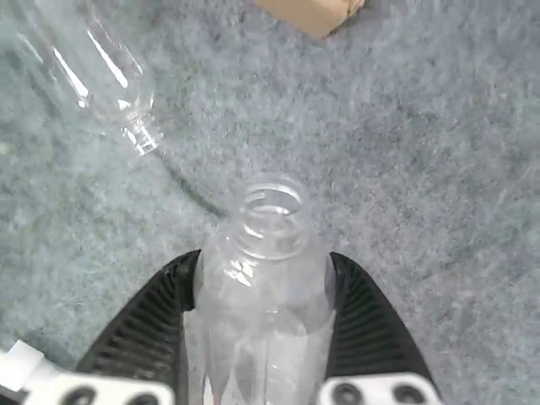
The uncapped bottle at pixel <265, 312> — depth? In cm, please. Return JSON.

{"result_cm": 12.6}

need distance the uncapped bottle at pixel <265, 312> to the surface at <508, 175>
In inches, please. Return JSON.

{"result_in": 6.0}

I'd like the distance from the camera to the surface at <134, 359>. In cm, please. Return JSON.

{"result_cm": 8.4}

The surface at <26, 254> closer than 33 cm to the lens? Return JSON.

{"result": true}

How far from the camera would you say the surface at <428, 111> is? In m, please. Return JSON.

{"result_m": 0.190}

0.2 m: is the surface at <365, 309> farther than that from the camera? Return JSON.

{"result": false}

